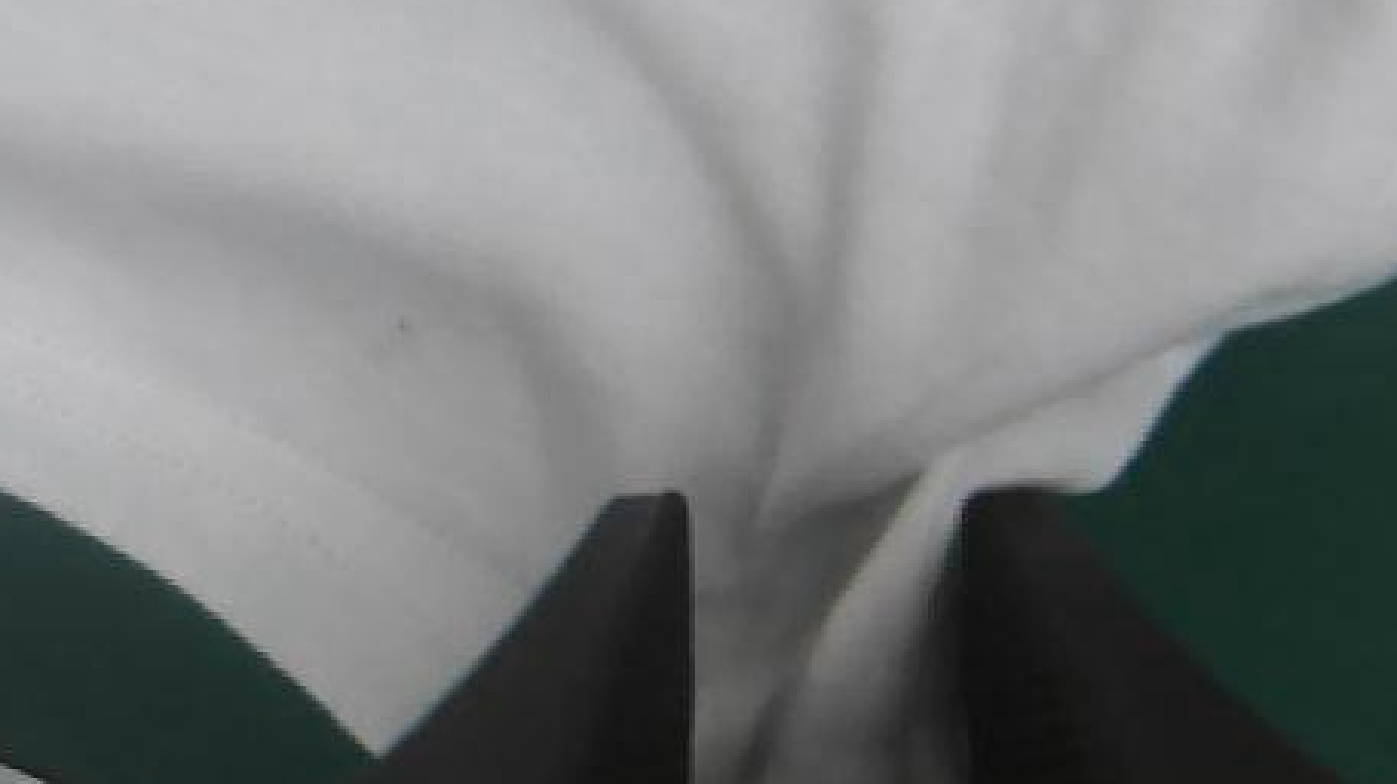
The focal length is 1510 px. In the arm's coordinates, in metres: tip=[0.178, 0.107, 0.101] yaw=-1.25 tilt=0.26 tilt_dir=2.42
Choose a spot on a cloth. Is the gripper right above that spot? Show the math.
Cloth: at (479, 44)
Spot straight below the gripper: (852, 472)
Offset right in the image ≈ -0.040 m
Offset up in the image ≈ 0.031 m
Image right, in the arm's axes = (cos(yaw), sin(yaw)) = (cos(-1.25), sin(-1.25)) = (0.315, -0.949)
Image up, in the arm's axes = (-sin(yaw), cos(yaw)) = (0.949, 0.315)
Move = offset right * image right + offset up * image up = -0.040 * (0.315, -0.949) + 0.031 * (0.949, 0.315) = (0.017, 0.048) m
Target = tip + move = (0.178, 0.107) + (0.017, 0.048) = (0.195, 0.155) m
Length of the move = sqrt(0.017^2 + 0.048^2) = 0.051 m
Lined up (within 0.02 m)? 0.051 >= 0.02, so no
